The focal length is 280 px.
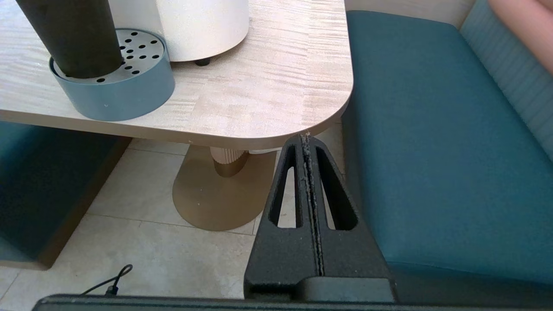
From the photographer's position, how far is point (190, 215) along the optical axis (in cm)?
95.4

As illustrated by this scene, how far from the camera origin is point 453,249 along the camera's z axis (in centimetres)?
49.4

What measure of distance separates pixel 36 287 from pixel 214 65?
2.959ft

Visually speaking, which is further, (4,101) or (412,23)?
(412,23)

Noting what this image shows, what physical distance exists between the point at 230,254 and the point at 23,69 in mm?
689

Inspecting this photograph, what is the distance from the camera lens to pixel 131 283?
0.813 metres

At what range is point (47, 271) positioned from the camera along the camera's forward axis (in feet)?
2.714

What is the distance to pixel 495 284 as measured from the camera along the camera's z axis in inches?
19.79

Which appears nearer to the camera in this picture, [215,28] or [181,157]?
[215,28]

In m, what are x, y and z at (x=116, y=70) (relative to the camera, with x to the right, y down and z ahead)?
(-0.169, -0.090, 0.289)

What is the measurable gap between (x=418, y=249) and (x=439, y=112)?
16.57 inches

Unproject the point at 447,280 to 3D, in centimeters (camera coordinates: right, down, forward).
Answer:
(31.9, 23.5, 51.5)

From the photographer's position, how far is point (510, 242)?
50.7 centimetres

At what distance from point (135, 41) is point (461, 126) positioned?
746 mm

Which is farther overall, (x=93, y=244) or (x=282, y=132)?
(x=93, y=244)

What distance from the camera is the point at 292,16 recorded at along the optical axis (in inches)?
19.09

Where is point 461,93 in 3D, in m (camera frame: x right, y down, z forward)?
(0.536, -0.184, 0.800)

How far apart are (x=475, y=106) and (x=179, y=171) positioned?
0.998 m

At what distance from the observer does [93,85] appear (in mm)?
263

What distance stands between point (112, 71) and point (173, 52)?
9.1cm

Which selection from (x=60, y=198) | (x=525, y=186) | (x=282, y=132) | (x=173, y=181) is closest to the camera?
(x=282, y=132)

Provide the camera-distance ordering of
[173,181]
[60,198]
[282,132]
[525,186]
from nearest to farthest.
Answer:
[282,132], [525,186], [60,198], [173,181]

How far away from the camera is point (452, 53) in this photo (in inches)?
37.04
